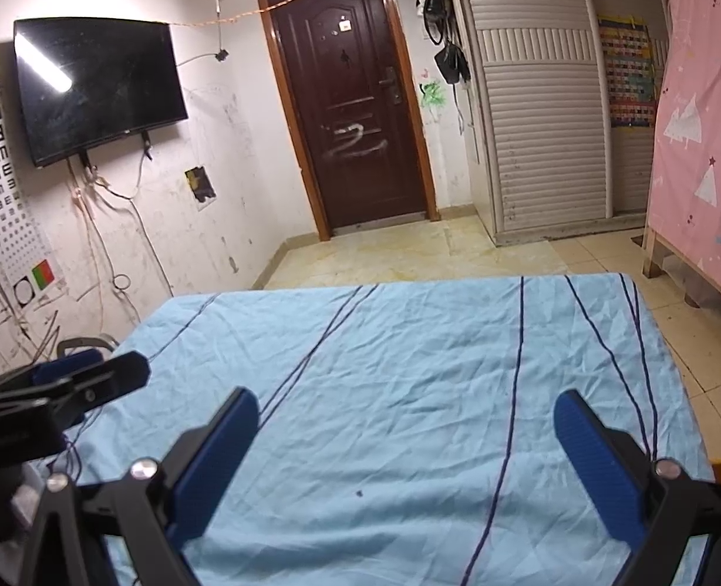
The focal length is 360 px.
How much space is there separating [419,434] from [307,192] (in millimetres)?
2552

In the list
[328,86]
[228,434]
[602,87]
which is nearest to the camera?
[228,434]

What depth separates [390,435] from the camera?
20.7 centimetres

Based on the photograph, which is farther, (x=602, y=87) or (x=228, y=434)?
(x=602, y=87)

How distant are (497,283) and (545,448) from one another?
175 millimetres

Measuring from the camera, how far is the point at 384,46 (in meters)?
2.028

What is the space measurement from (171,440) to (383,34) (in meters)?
2.557

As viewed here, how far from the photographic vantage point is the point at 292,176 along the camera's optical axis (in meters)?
2.545

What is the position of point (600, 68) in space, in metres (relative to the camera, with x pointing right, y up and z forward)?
(1.248, 1.237, 1.346)

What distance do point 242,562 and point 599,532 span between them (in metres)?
0.178

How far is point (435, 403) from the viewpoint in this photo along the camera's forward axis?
0.220 m

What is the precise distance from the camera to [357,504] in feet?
0.553

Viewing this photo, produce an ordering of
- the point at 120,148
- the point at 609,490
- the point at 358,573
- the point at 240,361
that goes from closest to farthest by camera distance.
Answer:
the point at 609,490 < the point at 358,573 < the point at 240,361 < the point at 120,148

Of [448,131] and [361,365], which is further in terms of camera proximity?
[448,131]

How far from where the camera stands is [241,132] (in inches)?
89.26

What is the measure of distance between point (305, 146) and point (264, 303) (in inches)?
91.02

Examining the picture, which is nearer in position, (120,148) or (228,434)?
(228,434)

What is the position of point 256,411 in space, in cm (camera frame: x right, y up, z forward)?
(-3.5, -3.8, 11.1)

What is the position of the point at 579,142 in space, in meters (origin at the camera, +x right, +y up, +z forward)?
(1.175, 0.838, 1.592)

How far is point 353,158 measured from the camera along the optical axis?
246.6 cm

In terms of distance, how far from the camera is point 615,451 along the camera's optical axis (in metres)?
0.064

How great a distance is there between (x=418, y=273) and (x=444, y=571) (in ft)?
6.154

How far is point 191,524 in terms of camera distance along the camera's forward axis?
0.067 metres
